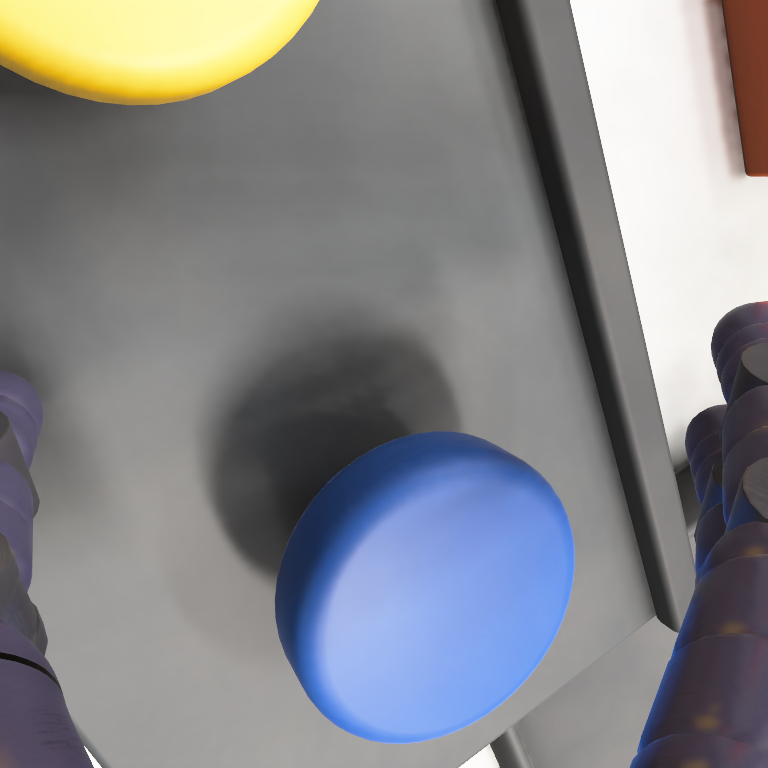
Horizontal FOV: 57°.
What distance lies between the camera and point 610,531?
161 mm

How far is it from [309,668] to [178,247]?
63mm

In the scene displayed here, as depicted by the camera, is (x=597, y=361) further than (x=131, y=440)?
Yes

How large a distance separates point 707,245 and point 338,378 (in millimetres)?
153

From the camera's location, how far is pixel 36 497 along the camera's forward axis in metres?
0.087

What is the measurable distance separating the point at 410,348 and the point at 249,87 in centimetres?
5.0

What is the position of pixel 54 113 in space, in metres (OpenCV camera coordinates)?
(-0.044, -0.036, 0.094)

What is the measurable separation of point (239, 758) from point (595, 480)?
91 millimetres

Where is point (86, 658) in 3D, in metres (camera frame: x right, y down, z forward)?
(-0.048, 0.044, 0.115)

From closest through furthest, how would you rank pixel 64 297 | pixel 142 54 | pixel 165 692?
pixel 142 54 < pixel 64 297 < pixel 165 692

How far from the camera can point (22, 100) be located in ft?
0.304

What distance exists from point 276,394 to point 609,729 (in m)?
0.205

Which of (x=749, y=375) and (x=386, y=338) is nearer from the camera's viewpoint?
(x=749, y=375)

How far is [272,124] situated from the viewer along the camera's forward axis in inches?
4.21

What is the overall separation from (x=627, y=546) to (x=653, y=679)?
12.1 cm

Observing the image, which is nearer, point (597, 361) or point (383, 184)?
point (383, 184)

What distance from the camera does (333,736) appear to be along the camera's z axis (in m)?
0.141

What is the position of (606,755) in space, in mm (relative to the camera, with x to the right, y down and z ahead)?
(80, 133, 254)

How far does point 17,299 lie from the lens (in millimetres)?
98

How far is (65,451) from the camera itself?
0.106 meters

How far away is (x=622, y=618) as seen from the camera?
17.0 cm

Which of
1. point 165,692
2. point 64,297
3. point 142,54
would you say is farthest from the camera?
point 165,692

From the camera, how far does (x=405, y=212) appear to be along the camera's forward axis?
12.0 centimetres
